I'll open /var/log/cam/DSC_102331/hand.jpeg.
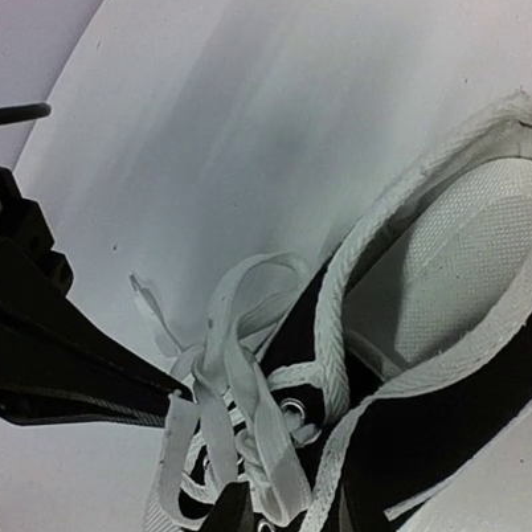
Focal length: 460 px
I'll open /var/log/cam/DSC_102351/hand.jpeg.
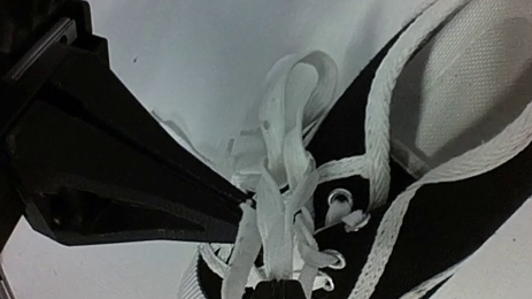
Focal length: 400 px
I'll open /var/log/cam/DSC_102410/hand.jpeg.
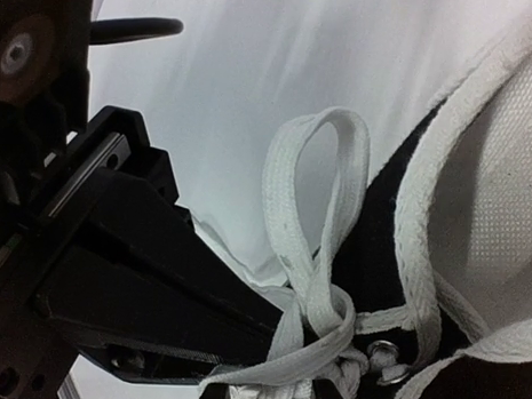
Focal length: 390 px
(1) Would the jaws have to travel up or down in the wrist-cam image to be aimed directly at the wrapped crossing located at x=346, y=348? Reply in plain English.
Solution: I'd say up.
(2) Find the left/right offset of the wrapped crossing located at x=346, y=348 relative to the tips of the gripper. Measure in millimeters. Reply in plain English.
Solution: For the wrapped crossing located at x=346, y=348: 19mm right.
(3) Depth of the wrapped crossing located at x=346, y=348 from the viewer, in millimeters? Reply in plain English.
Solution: 92mm or so.
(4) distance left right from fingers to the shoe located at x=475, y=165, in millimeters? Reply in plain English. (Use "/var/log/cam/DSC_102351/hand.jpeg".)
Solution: About 49mm right.
